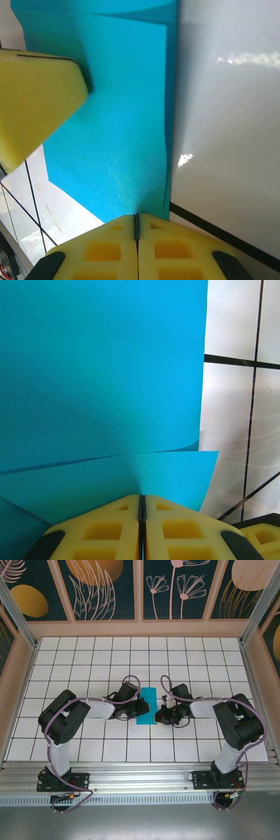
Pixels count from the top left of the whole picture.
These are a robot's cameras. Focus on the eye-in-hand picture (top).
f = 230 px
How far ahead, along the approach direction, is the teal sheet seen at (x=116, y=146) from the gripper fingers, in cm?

1.1 cm

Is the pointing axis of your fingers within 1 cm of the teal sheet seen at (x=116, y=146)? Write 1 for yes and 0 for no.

0

